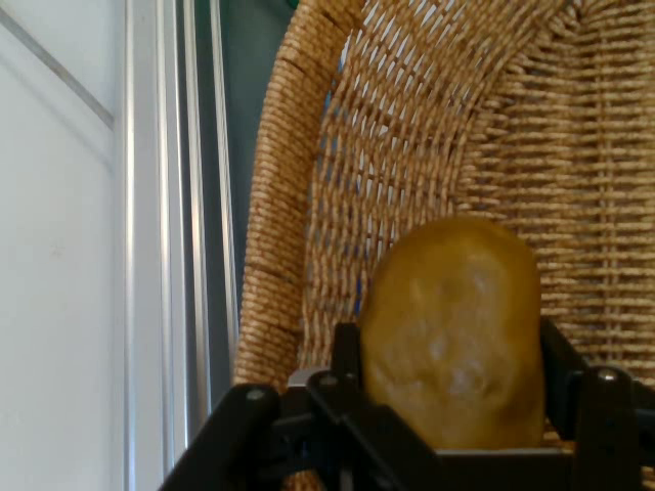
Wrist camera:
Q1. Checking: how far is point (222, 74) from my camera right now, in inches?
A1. 17.0 in

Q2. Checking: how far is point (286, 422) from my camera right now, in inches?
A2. 5.2 in

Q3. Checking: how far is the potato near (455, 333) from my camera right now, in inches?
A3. 6.2 in

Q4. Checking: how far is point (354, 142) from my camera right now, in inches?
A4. 9.1 in

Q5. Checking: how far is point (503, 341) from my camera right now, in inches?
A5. 6.1 in

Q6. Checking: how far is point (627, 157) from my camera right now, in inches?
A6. 8.3 in

